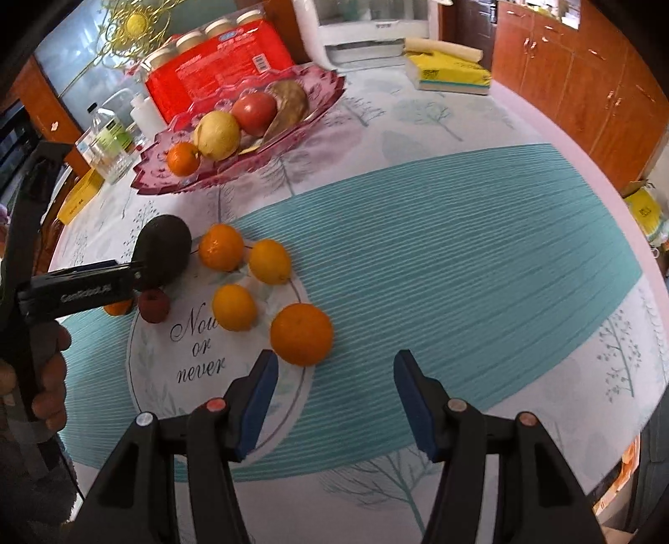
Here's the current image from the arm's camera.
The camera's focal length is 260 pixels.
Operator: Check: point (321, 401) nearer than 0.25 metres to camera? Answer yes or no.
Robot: yes
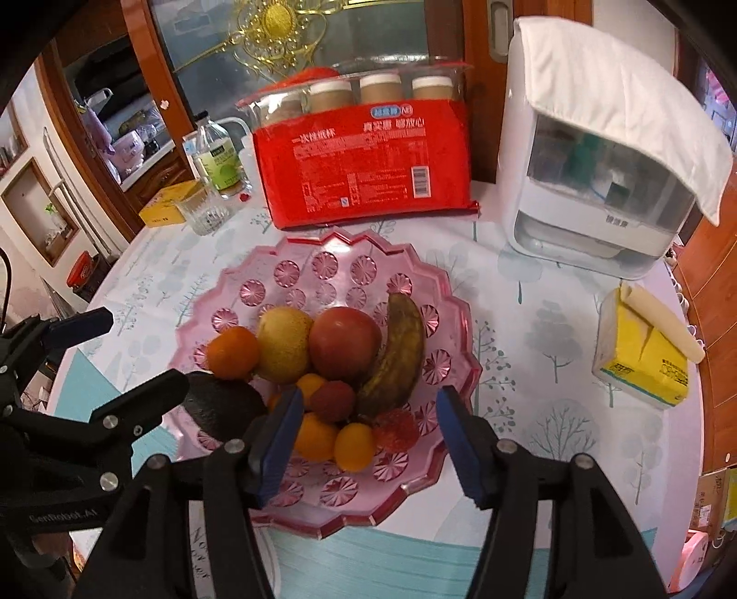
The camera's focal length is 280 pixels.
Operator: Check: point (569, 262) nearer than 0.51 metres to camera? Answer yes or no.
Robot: yes
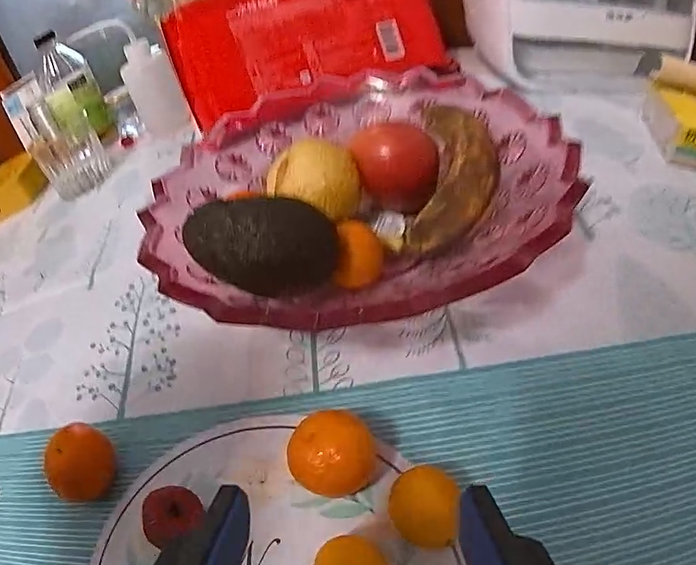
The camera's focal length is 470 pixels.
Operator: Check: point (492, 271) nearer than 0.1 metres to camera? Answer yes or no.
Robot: no
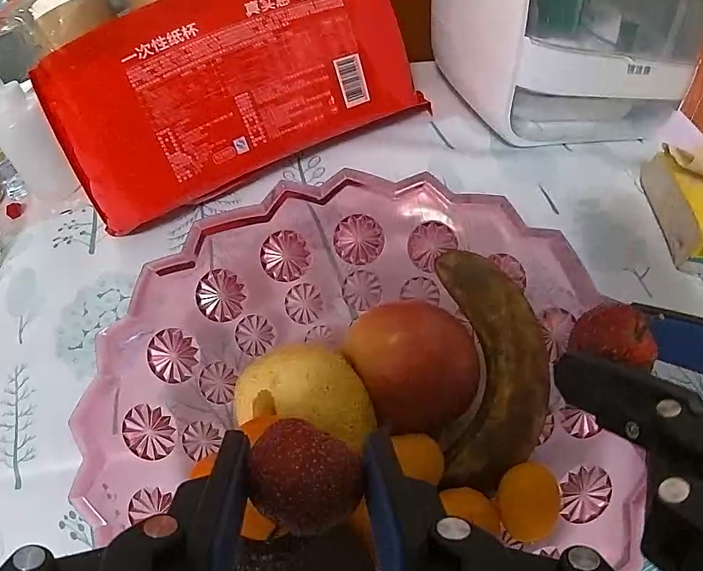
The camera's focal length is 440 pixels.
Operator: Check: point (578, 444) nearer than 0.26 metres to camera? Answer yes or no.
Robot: yes
